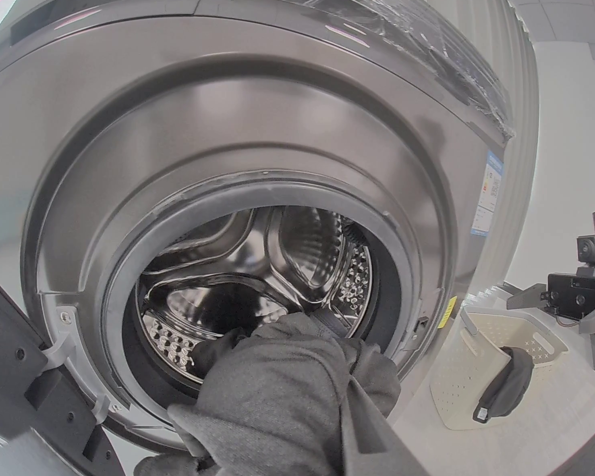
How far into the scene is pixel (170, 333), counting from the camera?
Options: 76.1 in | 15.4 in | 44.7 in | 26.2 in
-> 15.4 in
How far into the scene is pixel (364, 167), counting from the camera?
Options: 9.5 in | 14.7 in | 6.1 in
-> 6.1 in
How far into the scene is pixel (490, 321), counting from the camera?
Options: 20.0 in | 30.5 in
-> 20.0 in
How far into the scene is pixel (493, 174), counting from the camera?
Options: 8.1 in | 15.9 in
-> 8.1 in
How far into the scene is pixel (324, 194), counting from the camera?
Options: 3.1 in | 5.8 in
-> 5.8 in
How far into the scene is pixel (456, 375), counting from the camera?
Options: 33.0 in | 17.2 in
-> 17.2 in
